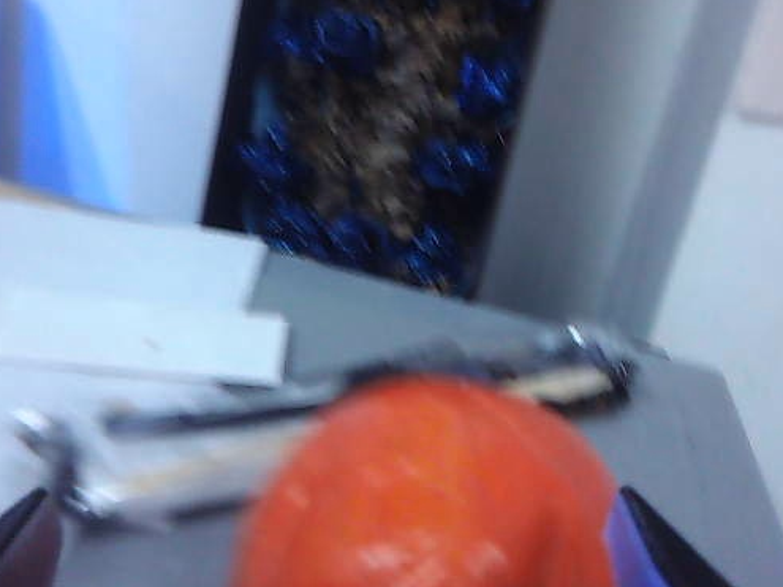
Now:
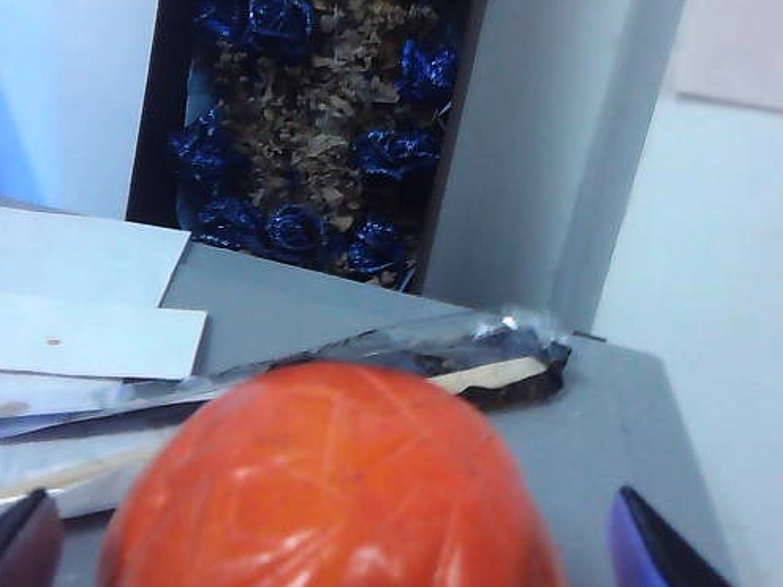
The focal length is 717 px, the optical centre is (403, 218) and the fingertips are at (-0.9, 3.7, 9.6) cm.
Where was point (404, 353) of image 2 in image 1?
[480, 369]
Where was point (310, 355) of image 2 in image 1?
[390, 364]
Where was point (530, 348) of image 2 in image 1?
[598, 365]
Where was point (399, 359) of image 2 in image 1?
[476, 374]
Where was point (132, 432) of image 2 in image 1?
[237, 434]
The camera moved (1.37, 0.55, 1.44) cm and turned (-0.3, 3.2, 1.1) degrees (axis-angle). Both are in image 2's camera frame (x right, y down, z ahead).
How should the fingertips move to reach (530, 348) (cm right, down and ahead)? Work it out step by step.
Match in image 1: (598, 365)
Lens distortion: small
Without the rotation = (598, 365) rotated by (0.3, -3.2, -1.1) degrees = (558, 356)
Disparity in x = 558 - 530 = 28 px
Pixels from centre = 558 - 403 = 155 px
Depth = (focal length × move right - pixels from centre × move ahead) / disparity = (717 × 1.37 - 155 × 1.44) / 28 = (982.29 - 223.2) / 28 = 759.09 / 28 = 27.1 cm
Right of the camera = (x - centre x) × depth / focal length = (530 - 403) × 27.1 / 717 = 4.8 cm
Down from the camera = (y - centre y) × depth / focal length = (348 - 218) × 27.1 / 717 = 4.9 cm
From the fingertips = (right, down, depth) - fingertips = (4.8, 4.9, 27.1) - (-0.9, 3.7, 9.6) = (5.7, 1.2, 17.5) cm
If I closed now, would that point be between the fingertips? no
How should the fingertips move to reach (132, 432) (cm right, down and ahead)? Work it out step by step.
Match in image 1: (237, 434)
Lens distortion: small
Without the rotation = (237, 434) rotated by (0.3, -3.2, -1.1) degrees = (199, 437)
Disparity in x = 199 - 132 = 67 px
Pixels from centre = 199 - 403 = -204 px
Depth = (focal length × move right - pixels from centre × move ahead) / disparity = (717 × 1.37 - (-204) × 1.44) / 67 = (982.29 - (-293.76)) / 67 = 1276.05 / 67 = 19.0 cm
Right of the camera = (x - centre x) × depth / focal length = (132 - 403) × 19.0 / 717 = -7.2 cm
Down from the camera = (y - centre y) × depth / focal length = (432 - 218) × 19.0 / 717 = 5.7 cm
From the fingertips = (right, down, depth) - fingertips = (-7.2, 5.7, 19.0) - (-0.9, 3.7, 9.6) = (-6.3, 2.0, 9.4) cm
If I closed now, would that point be between the fingertips? no
